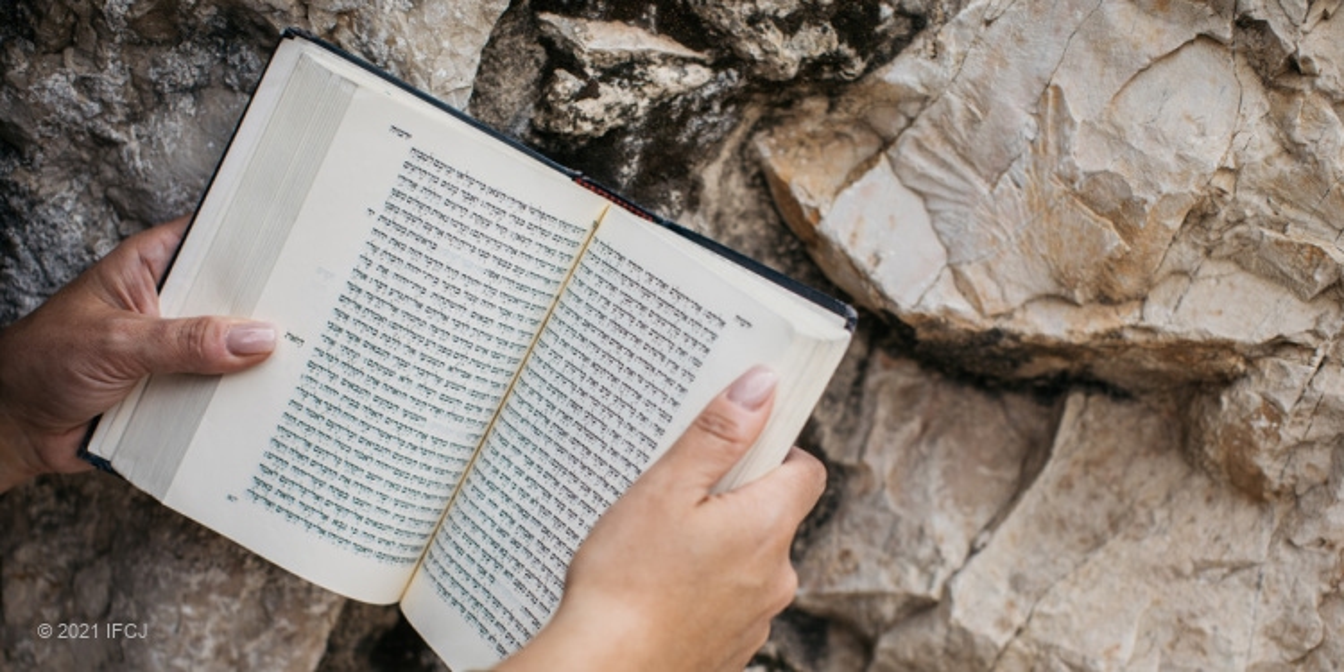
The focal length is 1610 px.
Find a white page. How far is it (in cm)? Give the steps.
Location: (310, 314)
Edge pixels: (246, 545), (434, 110)
Size in pixels = √((434 - 246)² + (545 - 110)²) = 474 px
Physical size ≈ 19.2 cm
Depth = focal length · physical size / size in pixels = 1610 · 19.2 / 474 = 65.2 cm
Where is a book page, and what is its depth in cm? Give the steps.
Location: (386, 344)
Edge pixels: (278, 560), (482, 135)
Size in pixels = √((482 - 278)² + (560 - 135)²) = 471 px
Physical size ≈ 19.0 cm
Depth = focal length · physical size / size in pixels = 1610 · 19.0 / 471 = 64.9 cm
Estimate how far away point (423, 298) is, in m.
0.645
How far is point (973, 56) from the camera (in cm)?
70.7
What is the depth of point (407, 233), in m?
0.644
